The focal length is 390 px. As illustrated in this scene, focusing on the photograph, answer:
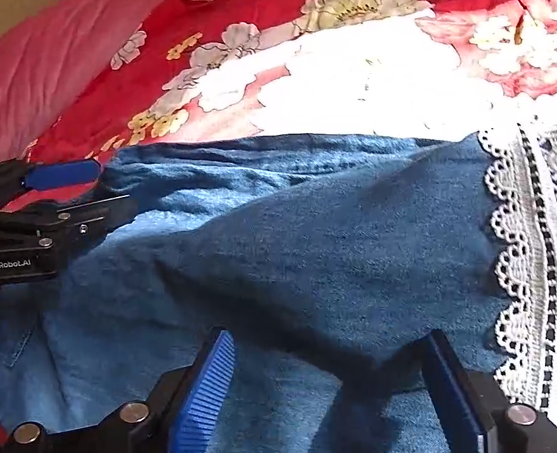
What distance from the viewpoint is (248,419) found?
14.4 cm

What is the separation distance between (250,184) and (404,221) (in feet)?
0.330

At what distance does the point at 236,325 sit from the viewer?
157 mm

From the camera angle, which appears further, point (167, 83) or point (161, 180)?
point (167, 83)

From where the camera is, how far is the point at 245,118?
0.285 metres

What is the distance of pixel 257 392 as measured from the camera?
148mm

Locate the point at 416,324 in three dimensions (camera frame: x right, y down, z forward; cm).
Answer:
(4.6, 3.3, 12.1)

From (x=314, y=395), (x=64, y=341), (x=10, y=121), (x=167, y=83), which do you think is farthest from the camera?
(x=10, y=121)

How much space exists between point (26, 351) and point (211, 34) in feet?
1.242

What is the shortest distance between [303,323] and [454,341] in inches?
2.10

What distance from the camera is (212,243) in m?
0.156

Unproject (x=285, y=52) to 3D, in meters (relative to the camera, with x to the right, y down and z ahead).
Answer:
(0.003, -0.158, 0.331)

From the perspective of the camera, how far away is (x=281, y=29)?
37.3 cm

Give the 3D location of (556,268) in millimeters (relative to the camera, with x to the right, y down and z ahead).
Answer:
(94, 14, 107)

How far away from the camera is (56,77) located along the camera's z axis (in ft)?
1.870

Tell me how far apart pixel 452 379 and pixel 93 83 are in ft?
2.313

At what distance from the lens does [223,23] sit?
420mm

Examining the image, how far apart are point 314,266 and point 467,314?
0.057 meters

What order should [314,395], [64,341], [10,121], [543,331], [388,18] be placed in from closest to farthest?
[543,331]
[314,395]
[64,341]
[388,18]
[10,121]

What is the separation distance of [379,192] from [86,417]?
196 millimetres

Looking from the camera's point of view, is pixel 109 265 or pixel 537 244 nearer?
pixel 537 244

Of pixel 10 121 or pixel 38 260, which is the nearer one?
pixel 38 260

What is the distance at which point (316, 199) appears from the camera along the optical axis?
0.498 ft
